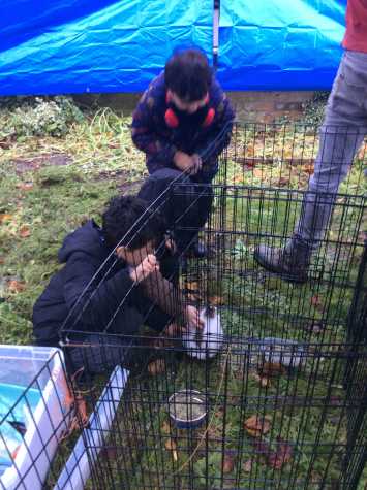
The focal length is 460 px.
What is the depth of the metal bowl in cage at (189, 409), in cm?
204.0
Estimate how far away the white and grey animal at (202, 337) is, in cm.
236.7
